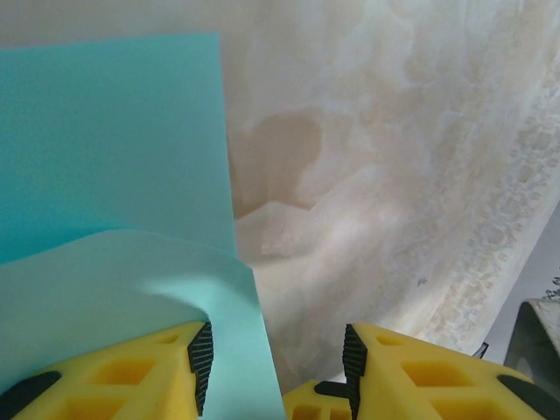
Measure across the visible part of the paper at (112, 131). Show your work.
Real size ≈ 3.1 cm
Edges: (110, 41), (116, 226)
Size in the image = √((116 - 110)² + (226 - 41)²) = 185 px
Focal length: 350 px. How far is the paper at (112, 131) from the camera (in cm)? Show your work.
Depth = focal length × real size / size in the image = 350 × 3.1 / 185 = 5.9 cm
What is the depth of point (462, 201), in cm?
19.8
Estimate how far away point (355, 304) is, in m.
0.156
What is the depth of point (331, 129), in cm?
9.6
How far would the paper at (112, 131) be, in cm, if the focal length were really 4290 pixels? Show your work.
Depth = focal length × real size / size in the image = 4290 × 3.1 / 185 = 71.9 cm
